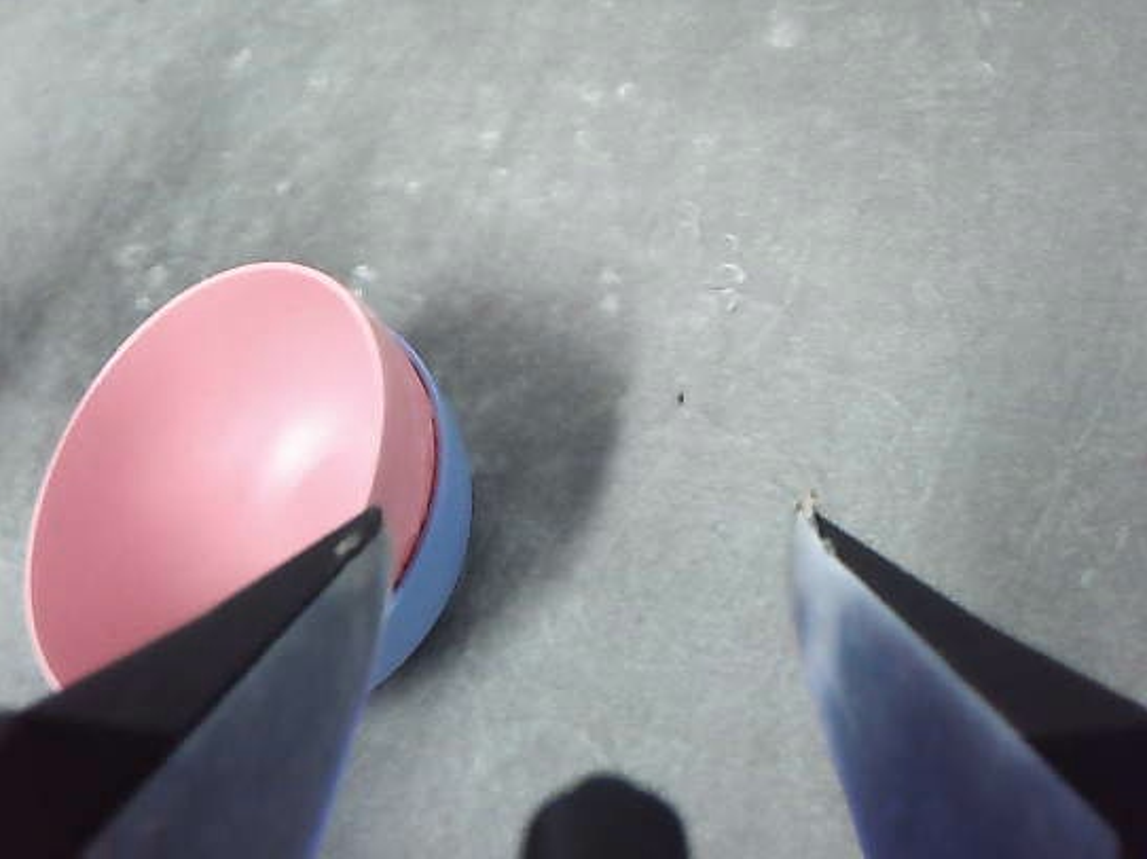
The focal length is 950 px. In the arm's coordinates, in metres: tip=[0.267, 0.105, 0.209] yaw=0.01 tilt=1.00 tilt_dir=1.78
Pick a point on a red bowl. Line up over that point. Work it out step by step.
Red bowl: pixel (216, 458)
Where the gripper would land: (771, 788)
Gap right in the picture ≈ -0.191 m
Gap up in the picture ≈ 0.115 m
Picture right, in the arm's axes = (cos(yaw), sin(yaw)) = (cos(0.01), sin(0.01)) = (1.000, 0.010)
Picture up, in the arm's axes = (-sin(yaw), cos(yaw)) = (-0.010, 1.000)
Move = gap right × picture right + gap up × picture up = -0.191 × (1.000, 0.010) + 0.115 × (-0.010, 1.000) = (-0.192, 0.113) m
New position = tip + move = (0.267, 0.105) + (-0.192, 0.113) = (0.075, 0.218) m
Distance to move = √((-0.192)² + 0.113²) = 0.223 m
Lined up to begin with (within 0.02 m)? 0.223 ≥ 0.02, so no
